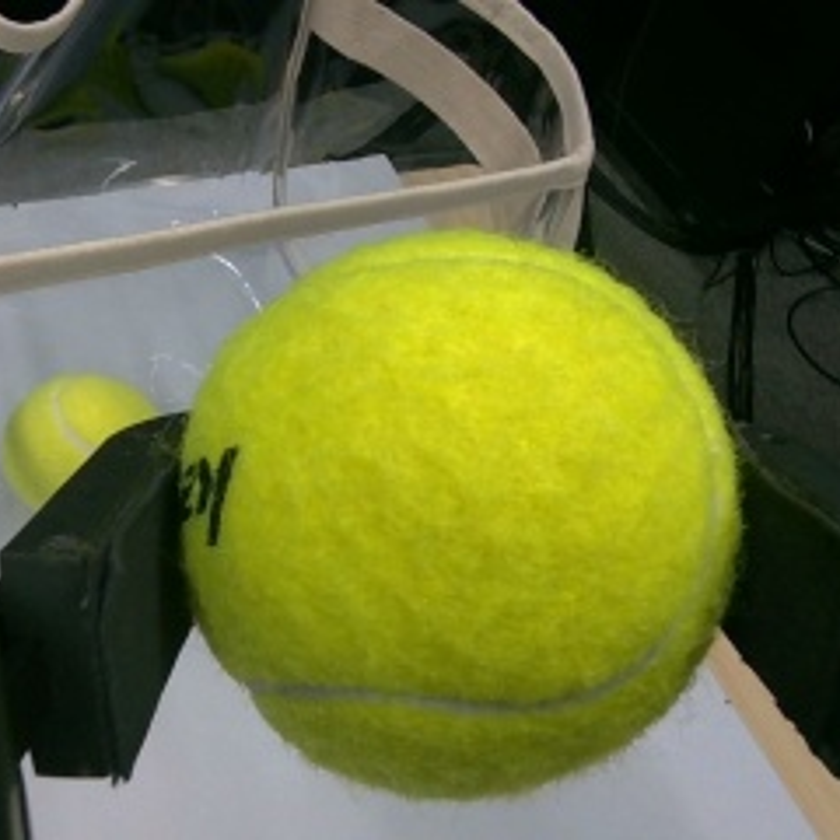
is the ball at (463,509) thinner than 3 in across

yes

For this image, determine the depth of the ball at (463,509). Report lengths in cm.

7.1 cm, roughly.

